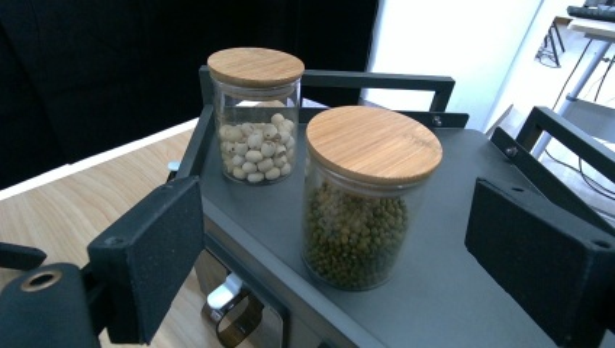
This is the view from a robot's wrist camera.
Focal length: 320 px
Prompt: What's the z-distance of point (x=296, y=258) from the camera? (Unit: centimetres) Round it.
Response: 18 centimetres

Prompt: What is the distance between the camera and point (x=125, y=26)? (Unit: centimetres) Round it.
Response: 93 centimetres

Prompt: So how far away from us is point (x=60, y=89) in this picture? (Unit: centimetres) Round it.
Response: 88 centimetres

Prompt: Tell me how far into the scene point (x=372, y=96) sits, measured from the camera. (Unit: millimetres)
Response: 2107 millimetres

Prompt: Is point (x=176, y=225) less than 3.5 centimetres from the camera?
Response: No

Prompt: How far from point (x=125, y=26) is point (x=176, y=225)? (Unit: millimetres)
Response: 1085 millimetres

